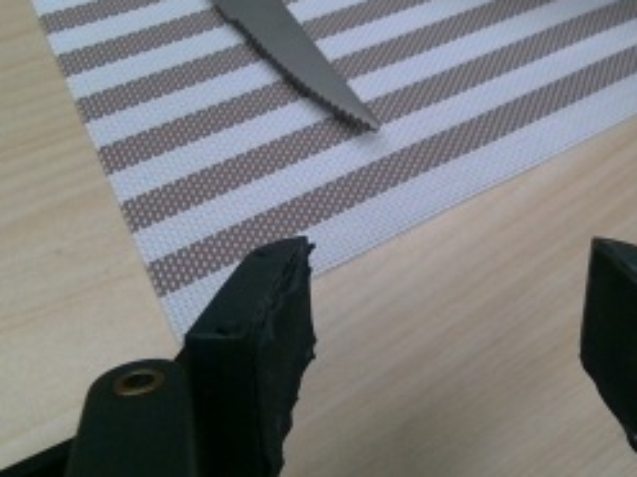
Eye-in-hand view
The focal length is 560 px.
Q1. Depth reading at the white-and-brown striped woven placemat at pixel (476, 88)? Answer in cm. Just the number.
A1. 19

Q2. Guess how far the spot at (581, 142) is from the lens. Answer in cm. Just the number.
A2. 17

Q3. Depth check: which is nearer the camera, the spot at (88, 260) or the spot at (57, 439)?
A3. spot at (57, 439)

Q4. How much more distant from the viewpoint is the spot at (443, 155) than the spot at (448, 470)? Answer in cm. Just the number.
A4. 5

Q5. Let me know the depth of the spot at (391, 180). Answer in cm. Just the number.
A5. 17

